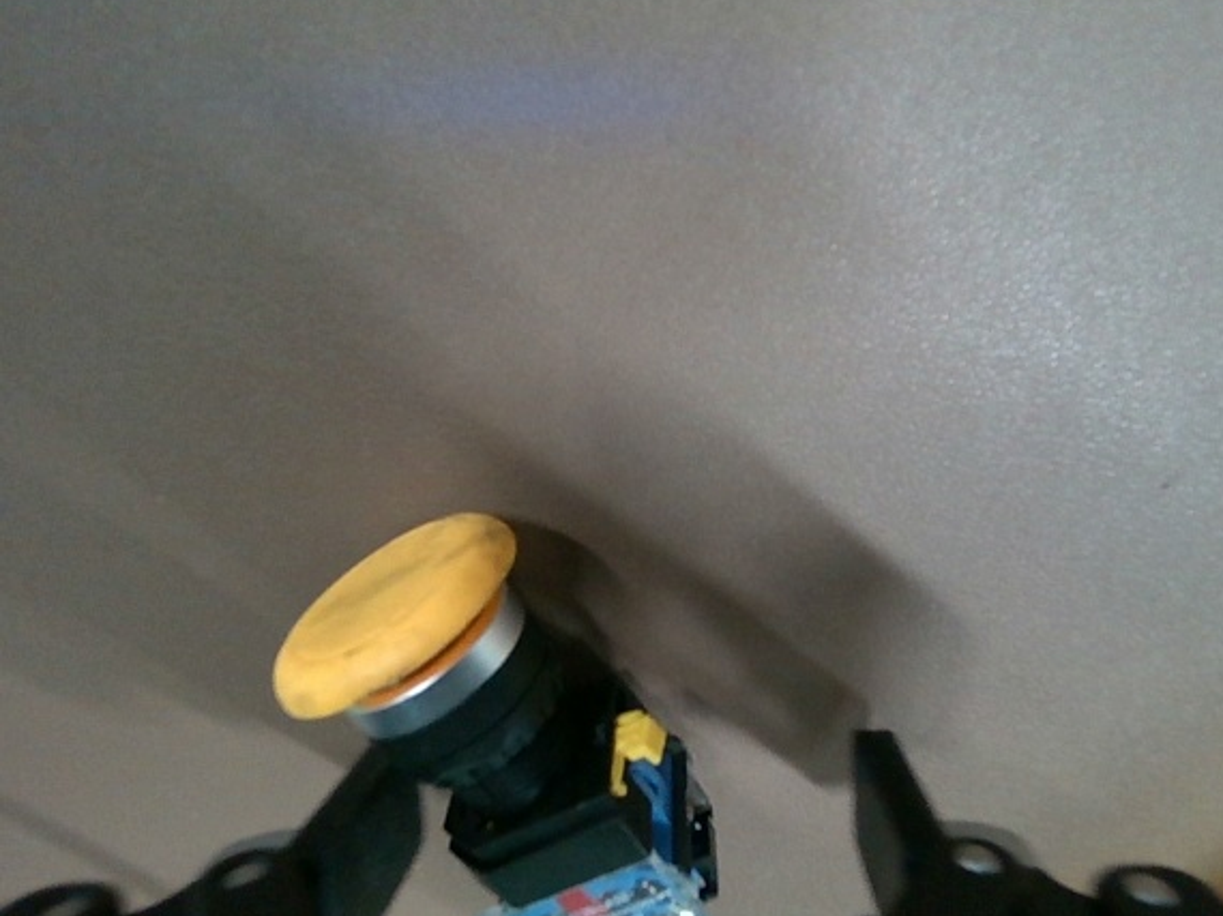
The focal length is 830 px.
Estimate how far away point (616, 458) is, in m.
0.131
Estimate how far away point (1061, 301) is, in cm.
12.2
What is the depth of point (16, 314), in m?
0.124
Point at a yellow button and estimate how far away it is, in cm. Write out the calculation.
Location: (413, 597)
Opposite edges: (280, 700), (505, 525)
Size in the image = √((505 - 280)² + (700 - 525)²) = 285 px
Real size ≈ 3.8 cm
Depth = focal length × real size / size in the image = 830 × 3.8 / 285 = 11.1 cm
